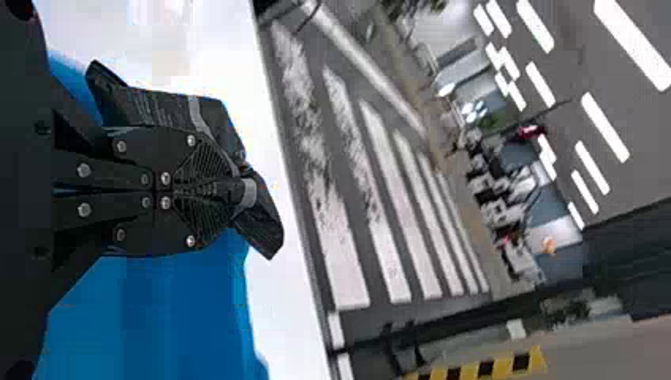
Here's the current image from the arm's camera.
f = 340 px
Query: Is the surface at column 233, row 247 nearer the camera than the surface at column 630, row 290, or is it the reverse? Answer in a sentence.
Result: When the surface at column 233, row 247 and the surface at column 630, row 290 are compared by distance to the camera, the closer is the surface at column 233, row 247.
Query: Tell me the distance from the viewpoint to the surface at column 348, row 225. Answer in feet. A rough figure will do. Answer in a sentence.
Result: The surface at column 348, row 225 sits 8 ft from the camera.
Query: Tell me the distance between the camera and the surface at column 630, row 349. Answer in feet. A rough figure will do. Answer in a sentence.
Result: Along the camera's viewing axis, the surface at column 630, row 349 is 5 ft out.
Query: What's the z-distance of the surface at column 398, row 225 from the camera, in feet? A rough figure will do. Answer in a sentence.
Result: The distance from the camera to the surface at column 398, row 225 is 11 ft.
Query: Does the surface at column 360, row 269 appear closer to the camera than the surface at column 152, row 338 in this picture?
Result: No.
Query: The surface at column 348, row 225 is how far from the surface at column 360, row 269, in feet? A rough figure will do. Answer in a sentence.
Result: The distance separating the surface at column 360, row 269 and the surface at column 348, row 225 is roughly 1 ft.
